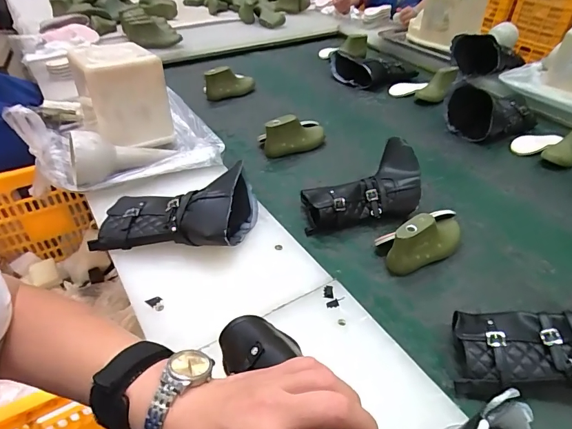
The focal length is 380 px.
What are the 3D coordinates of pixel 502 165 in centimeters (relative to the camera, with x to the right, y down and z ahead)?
(48.8, -10.9, 86.6)

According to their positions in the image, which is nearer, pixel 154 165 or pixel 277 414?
pixel 277 414

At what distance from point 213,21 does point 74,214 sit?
0.87 meters

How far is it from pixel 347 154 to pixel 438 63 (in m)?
0.56

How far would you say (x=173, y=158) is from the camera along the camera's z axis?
69.1 centimetres

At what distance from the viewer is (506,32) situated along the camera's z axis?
1.19 metres

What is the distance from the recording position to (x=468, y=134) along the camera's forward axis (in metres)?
0.94

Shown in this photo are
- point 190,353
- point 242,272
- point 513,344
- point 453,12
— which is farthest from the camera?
point 453,12

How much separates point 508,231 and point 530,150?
0.32 m

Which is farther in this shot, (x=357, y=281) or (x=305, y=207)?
(x=305, y=207)

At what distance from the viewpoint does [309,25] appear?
1496 millimetres

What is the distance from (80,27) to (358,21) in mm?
1022

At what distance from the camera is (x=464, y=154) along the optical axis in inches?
35.03

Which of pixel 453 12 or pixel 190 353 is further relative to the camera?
pixel 453 12

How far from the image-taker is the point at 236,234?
576mm

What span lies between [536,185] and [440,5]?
716 mm

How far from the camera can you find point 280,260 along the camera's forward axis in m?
0.56

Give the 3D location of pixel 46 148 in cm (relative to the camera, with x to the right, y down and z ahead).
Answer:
(-44.4, -12.2, 71.3)

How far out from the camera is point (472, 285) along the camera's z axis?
59.6cm

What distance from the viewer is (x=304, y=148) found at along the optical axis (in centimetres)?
85.8

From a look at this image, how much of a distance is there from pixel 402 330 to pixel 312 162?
450 mm

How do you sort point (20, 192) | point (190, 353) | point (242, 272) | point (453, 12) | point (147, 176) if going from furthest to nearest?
point (453, 12) → point (20, 192) → point (147, 176) → point (242, 272) → point (190, 353)

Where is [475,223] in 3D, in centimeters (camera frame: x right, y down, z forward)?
(34.2, 1.7, 69.4)
